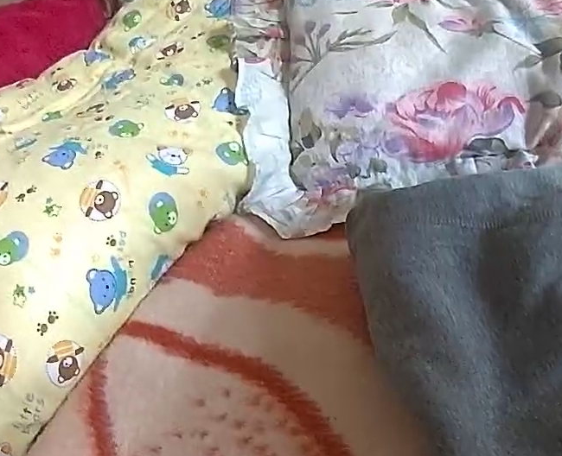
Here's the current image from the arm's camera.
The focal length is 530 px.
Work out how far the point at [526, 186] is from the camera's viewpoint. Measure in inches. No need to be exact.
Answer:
Approx. 11 in
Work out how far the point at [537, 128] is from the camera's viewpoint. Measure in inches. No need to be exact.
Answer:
Approx. 15 in
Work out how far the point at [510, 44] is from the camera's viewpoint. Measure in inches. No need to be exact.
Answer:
Approx. 16 in
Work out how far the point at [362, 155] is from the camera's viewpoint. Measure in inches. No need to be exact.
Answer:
Approx. 17 in
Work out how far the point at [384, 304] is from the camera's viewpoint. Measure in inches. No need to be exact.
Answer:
Approx. 11 in
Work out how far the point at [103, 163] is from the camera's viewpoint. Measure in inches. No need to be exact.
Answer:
Approx. 15 in
